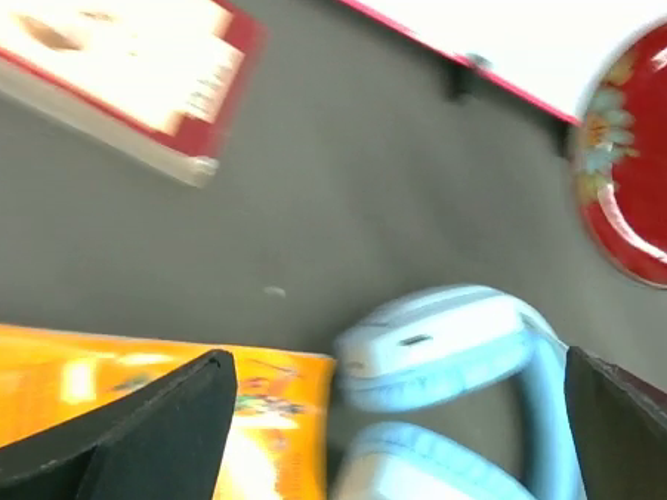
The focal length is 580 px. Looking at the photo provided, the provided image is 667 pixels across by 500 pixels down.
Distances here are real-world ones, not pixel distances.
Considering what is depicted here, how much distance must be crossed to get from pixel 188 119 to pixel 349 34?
176mm

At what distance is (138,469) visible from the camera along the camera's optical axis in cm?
9.8

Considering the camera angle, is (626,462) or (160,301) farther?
(160,301)

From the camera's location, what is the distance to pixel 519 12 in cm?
48.3

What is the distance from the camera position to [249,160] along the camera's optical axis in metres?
0.370

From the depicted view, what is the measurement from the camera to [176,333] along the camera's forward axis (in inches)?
12.24

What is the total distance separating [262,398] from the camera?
0.303m

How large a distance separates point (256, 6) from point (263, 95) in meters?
0.070

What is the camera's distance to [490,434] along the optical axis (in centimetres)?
39.4

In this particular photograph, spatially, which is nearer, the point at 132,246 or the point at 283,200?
the point at 132,246

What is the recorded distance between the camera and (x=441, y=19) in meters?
0.461

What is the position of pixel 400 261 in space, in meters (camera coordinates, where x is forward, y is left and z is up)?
(0.406, -0.047, -0.008)

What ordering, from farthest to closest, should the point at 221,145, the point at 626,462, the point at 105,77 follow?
1. the point at 221,145
2. the point at 105,77
3. the point at 626,462

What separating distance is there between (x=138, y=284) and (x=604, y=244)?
259mm

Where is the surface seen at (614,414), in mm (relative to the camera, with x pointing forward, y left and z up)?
(107, -55, -32)

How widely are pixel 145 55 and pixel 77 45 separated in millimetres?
34

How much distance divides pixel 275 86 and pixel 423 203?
0.135 m

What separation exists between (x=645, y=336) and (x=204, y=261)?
437 millimetres

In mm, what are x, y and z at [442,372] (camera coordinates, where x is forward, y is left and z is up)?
(287, -56, -62)

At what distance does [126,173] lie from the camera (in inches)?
12.87

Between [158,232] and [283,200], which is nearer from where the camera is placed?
[158,232]

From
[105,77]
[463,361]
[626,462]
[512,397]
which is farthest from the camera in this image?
[512,397]

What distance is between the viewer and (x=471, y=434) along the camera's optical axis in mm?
385
